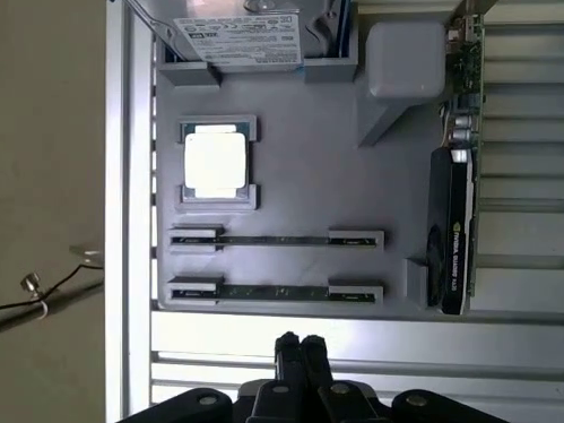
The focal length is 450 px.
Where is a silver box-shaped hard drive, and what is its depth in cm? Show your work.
Position in the image: (236, 11)
Edge pixels: (136, 11), (344, 11)
Apparent span = 344 - 136 = 208 px
Actual span ≈ 10.1 cm
Distance = focal length × actual span / apparent span = 450 × 10.1 / 208 = 21.9 cm
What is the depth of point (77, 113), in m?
1.236
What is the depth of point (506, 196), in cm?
30.8
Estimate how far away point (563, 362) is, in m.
0.307
